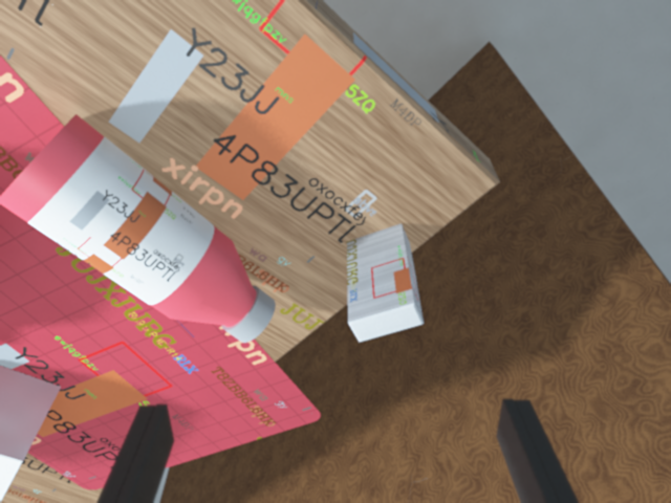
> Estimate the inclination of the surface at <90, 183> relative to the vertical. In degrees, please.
41 deg
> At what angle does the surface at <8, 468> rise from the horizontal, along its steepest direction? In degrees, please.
0 deg
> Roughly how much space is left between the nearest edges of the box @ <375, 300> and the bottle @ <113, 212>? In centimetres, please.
4.7 cm
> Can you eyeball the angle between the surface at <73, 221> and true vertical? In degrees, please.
81 deg
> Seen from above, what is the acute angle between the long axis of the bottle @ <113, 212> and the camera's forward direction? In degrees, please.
42 deg
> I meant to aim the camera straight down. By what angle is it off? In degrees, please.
38 deg
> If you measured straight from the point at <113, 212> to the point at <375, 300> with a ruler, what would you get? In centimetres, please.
12.6 cm
